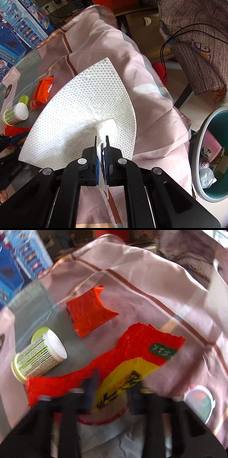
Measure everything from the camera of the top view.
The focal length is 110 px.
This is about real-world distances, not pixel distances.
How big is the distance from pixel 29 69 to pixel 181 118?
532 mm

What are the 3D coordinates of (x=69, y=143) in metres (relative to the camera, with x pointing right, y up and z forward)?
(-0.049, -0.033, 0.116)

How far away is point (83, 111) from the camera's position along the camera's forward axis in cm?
11.3

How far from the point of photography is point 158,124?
0.443 feet

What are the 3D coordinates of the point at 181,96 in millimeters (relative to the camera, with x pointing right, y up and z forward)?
(330, 80, 473)

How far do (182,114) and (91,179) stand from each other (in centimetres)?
18.7

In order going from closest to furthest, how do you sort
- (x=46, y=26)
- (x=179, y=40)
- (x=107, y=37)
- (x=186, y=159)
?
(x=186, y=159)
(x=107, y=37)
(x=179, y=40)
(x=46, y=26)

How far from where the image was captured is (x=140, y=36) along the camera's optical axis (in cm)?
42.9

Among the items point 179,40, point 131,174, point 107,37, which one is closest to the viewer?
point 131,174

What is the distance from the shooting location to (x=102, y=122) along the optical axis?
4.88 inches

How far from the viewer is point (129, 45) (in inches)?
7.06

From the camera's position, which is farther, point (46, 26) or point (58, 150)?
point (46, 26)

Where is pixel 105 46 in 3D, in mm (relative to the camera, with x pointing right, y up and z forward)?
(-14, 124, 183)

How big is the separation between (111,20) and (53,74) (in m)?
0.255

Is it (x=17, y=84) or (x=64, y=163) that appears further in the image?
(x=17, y=84)

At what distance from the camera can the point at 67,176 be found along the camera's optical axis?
0.058m

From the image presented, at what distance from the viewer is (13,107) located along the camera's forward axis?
0.206m

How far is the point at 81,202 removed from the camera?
5.49 inches

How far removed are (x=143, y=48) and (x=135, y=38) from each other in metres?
0.084

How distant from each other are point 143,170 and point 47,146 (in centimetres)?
9.8

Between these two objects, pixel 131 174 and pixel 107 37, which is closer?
pixel 131 174

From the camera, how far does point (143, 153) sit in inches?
4.98

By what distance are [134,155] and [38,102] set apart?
0.720 feet
